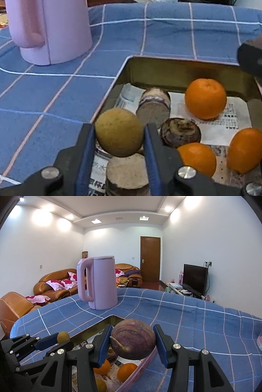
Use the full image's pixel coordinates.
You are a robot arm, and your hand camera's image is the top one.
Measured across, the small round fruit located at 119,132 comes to 2.4 centimetres.
